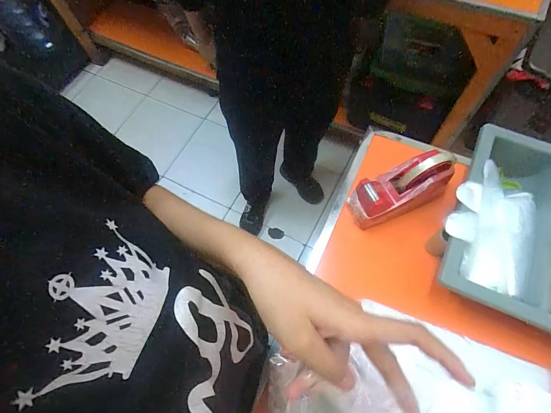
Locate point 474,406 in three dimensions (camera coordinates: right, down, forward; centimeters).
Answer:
(26.5, 26.7, 42.8)

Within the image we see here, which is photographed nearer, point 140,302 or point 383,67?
point 140,302

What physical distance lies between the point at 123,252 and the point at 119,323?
44 millimetres

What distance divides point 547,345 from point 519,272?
0.439ft

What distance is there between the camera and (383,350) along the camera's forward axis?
0.775 feet

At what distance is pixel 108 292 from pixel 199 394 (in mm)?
89

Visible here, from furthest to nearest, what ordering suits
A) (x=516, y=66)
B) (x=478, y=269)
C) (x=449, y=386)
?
1. (x=516, y=66)
2. (x=478, y=269)
3. (x=449, y=386)

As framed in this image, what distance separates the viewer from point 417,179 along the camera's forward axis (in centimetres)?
49.9

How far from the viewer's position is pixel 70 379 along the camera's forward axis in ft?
0.555

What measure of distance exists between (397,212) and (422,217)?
6.8 centimetres

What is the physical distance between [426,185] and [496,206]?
0.342ft

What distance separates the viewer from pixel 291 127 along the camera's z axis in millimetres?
1243

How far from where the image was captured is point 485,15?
781mm

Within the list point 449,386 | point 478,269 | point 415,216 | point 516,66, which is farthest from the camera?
point 516,66

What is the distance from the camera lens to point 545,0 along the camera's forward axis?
77.2 centimetres

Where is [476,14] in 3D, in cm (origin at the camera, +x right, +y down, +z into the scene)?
(48.9, -46.7, 78.0)

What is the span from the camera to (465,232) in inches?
17.86

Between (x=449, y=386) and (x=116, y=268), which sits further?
(x=449, y=386)

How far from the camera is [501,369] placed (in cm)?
44.1

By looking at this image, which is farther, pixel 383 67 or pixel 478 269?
pixel 383 67

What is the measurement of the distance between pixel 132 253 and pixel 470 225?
441 mm

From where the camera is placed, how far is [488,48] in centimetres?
85.6

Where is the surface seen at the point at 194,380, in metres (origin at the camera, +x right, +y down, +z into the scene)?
(-0.052, 0.112, 0.207)
